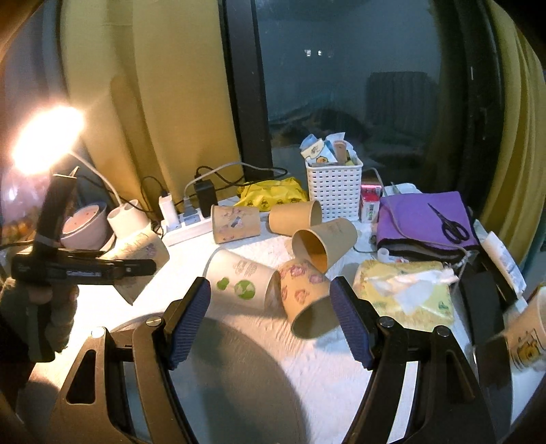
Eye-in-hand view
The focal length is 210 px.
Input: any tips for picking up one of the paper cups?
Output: grip the sides gently so it doesn't crush
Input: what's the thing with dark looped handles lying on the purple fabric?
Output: that's a pair of scissors.
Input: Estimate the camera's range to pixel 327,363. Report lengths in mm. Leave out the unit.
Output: 182
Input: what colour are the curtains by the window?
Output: they're a yellowish tan.
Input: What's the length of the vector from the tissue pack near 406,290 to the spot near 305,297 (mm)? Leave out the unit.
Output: 106
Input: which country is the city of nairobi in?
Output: nairobi is in kenya.
